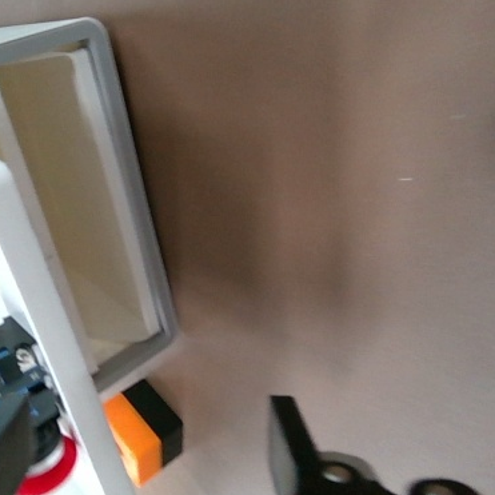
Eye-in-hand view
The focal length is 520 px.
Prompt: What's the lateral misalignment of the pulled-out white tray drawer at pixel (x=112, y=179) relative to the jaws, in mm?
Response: Around 43mm to the left.

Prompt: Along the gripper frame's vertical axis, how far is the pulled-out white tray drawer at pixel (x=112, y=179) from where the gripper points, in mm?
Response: It's 86mm up in the gripper's frame.

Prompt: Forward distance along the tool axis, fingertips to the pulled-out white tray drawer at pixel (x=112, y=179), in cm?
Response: It's 23.8cm.

